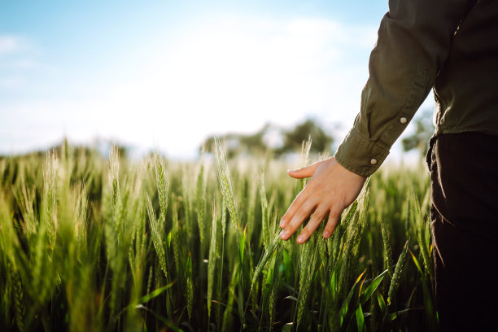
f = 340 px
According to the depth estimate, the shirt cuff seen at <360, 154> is 0.631m from the camera.
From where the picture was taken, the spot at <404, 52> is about 0.573m away.
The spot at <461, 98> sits 0.583m from the camera.
